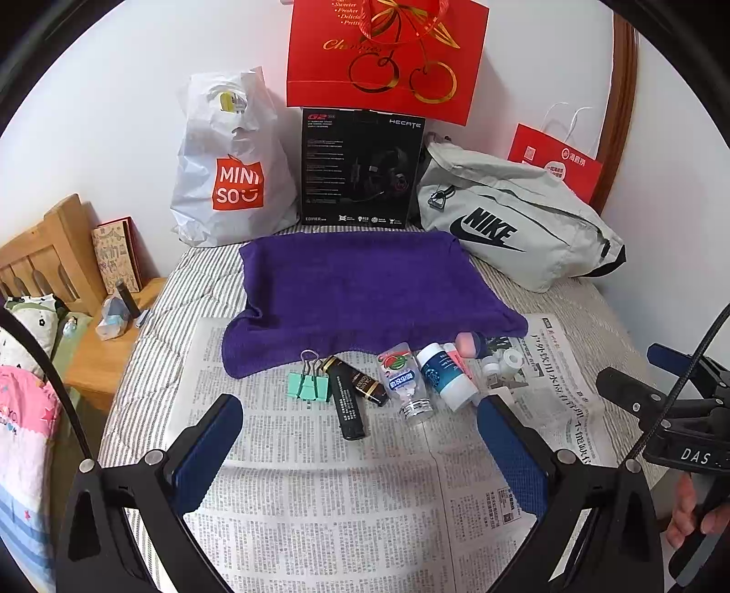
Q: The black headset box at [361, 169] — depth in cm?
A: It's 44.9 cm away.
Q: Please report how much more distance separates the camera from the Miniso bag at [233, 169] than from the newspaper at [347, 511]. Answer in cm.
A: I'd say 15.6 cm.
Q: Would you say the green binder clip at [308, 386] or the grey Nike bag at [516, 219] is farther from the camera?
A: The farther one is the grey Nike bag.
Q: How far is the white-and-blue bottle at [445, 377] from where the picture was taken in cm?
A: Its depth is about 27.6 cm.
